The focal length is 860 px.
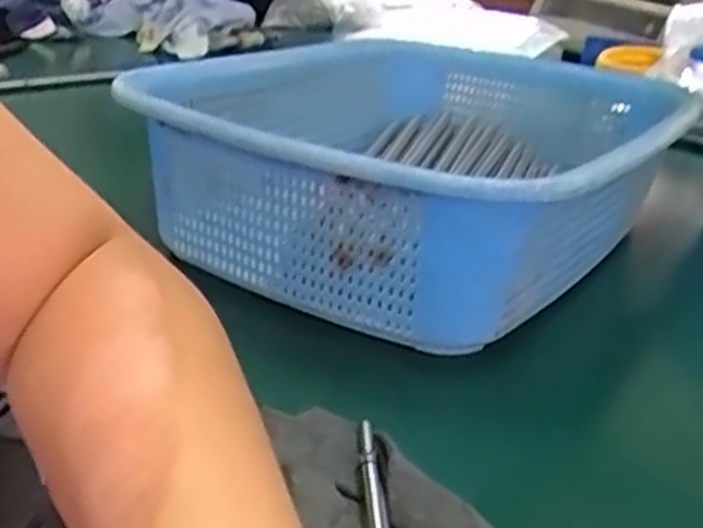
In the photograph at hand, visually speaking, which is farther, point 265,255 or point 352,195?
point 265,255

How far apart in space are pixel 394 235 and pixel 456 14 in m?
0.789

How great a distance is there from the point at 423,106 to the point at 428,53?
3.9cm

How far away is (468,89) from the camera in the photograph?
0.620 m

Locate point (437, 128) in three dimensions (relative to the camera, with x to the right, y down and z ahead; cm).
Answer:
(6.1, -9.7, 62.3)

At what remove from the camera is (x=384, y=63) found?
624 millimetres

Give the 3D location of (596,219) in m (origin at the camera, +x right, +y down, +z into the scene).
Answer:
(0.118, -0.021, 0.420)

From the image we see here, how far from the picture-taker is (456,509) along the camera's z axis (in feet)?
0.876

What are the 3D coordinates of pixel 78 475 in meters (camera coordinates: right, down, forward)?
(-0.072, 0.056, 0.223)

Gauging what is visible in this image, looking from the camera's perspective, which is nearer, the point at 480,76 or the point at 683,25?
the point at 480,76

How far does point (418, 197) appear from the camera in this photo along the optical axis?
12.96 inches

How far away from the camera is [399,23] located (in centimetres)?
113.6

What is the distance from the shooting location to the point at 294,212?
0.375 metres

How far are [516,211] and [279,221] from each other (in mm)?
107

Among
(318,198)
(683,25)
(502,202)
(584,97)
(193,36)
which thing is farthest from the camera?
(193,36)

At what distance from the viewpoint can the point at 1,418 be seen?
1.345 meters

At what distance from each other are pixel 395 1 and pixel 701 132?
1.664ft

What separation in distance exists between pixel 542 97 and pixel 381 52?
118 millimetres

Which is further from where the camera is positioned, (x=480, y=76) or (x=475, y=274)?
(x=480, y=76)

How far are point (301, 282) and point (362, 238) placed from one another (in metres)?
0.045

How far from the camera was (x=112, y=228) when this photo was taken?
296 mm

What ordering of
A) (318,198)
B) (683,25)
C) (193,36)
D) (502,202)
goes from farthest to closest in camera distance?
(193,36) → (683,25) → (318,198) → (502,202)

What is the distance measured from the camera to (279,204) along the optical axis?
0.377m
